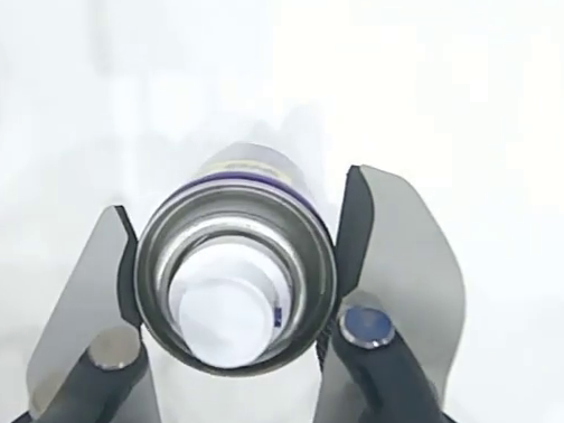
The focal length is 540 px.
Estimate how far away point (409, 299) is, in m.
0.091
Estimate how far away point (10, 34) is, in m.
0.205
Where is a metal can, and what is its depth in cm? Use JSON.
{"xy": [235, 274], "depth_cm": 8.7}
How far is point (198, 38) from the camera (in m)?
0.201
